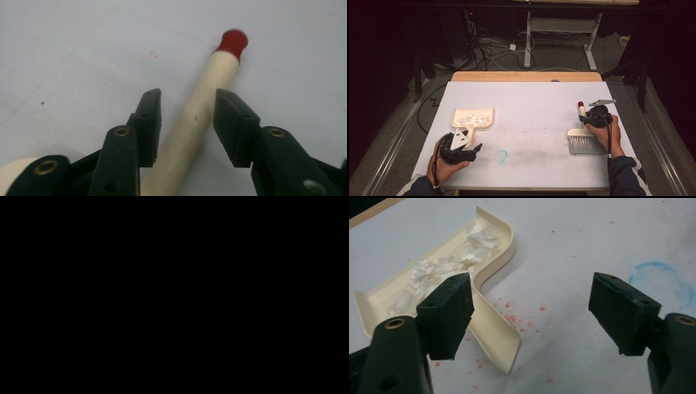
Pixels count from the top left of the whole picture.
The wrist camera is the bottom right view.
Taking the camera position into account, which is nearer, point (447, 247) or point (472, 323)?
point (472, 323)

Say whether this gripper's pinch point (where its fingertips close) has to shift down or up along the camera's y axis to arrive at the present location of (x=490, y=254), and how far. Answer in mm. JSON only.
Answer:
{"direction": "up", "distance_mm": 38}

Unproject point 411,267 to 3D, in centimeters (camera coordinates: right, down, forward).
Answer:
(-13.9, -3.6, 22.1)

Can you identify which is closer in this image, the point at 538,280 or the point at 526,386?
the point at 526,386

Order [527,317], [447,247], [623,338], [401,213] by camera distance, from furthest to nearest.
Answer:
[401,213] > [447,247] > [527,317] > [623,338]

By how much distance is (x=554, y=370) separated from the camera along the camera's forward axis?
0.432 feet

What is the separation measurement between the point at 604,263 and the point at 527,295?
0.258ft

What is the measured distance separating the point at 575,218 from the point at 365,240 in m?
0.31

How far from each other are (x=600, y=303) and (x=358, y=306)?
0.24 metres

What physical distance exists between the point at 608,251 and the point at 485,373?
6.27 inches

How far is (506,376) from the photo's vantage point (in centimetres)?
13.6

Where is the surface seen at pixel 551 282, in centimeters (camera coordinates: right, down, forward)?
(2.8, -1.3, 17.0)

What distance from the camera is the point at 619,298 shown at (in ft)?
0.27

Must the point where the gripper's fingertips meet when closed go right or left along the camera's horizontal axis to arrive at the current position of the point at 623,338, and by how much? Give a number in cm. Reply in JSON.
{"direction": "right", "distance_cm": 4.2}

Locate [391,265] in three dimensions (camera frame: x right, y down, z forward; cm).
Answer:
(-17.2, -4.1, 23.1)

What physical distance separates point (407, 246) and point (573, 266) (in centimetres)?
22.5

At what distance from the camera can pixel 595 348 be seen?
0.13 m

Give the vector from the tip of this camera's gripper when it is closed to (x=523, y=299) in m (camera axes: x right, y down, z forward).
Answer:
(-0.004, 0.008, 0.059)

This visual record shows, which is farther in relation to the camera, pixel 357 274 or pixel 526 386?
pixel 357 274

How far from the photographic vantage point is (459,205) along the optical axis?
0.27m

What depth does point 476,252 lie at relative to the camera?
188mm

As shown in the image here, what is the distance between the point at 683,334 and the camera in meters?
0.06

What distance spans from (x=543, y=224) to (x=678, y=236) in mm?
134

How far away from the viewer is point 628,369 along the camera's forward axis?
4.84 inches

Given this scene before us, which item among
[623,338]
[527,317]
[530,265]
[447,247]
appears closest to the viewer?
[623,338]

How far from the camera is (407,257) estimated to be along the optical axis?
0.23m

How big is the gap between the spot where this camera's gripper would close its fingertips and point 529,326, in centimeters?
5.4
